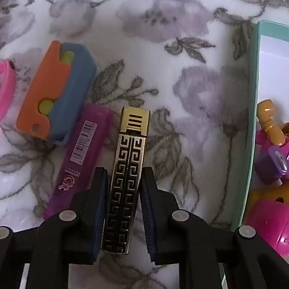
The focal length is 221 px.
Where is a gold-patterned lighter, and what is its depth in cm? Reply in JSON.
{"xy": [129, 161], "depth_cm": 11.0}
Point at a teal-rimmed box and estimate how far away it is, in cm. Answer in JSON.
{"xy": [254, 86], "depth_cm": 10.3}
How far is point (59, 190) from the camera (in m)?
0.12
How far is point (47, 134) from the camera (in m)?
0.13
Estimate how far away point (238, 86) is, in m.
0.13
